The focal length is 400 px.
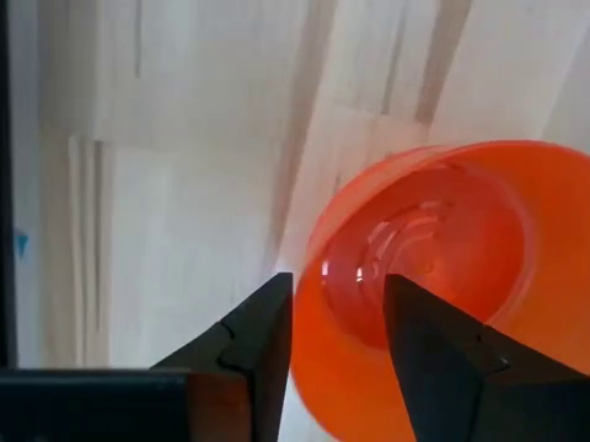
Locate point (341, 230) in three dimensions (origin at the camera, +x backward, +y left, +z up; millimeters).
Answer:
(-150, -17, -4)

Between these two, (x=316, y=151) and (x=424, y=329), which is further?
(x=316, y=151)

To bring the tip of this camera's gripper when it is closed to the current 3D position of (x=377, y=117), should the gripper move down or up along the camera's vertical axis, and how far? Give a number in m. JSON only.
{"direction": "up", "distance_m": 0.056}

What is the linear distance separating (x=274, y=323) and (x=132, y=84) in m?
0.095

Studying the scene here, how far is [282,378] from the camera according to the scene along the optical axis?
0.285 feet

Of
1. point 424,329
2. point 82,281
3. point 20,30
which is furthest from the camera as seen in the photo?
point 82,281

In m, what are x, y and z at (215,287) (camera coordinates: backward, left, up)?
(-0.157, 0.031, -0.026)

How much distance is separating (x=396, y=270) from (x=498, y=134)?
0.064m

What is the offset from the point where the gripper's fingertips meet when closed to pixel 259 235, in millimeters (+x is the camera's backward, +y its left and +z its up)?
(-42, 27, 15)

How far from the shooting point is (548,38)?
132 millimetres

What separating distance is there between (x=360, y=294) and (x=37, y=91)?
0.133 m

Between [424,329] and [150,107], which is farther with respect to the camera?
[150,107]

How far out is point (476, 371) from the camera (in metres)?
0.059

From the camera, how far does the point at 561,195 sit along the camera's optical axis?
5.26 inches

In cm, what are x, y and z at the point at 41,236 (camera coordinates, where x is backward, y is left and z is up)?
(-14.4, 9.1, -0.6)

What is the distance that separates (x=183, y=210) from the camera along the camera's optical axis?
145 millimetres

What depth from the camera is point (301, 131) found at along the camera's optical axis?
0.453 feet

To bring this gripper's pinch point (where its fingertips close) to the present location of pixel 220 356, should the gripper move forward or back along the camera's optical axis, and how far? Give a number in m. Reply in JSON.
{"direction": "back", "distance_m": 0.046}

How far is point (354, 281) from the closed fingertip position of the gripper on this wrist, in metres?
0.050

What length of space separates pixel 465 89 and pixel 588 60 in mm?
45

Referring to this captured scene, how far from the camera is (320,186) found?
14.5 cm

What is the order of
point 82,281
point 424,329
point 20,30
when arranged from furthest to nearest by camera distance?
point 82,281
point 20,30
point 424,329

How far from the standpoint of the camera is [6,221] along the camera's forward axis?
14.0cm

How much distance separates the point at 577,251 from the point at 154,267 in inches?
6.18

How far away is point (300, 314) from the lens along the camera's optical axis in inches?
5.97

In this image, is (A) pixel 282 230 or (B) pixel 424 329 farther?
(A) pixel 282 230

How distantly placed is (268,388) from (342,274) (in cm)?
8.8
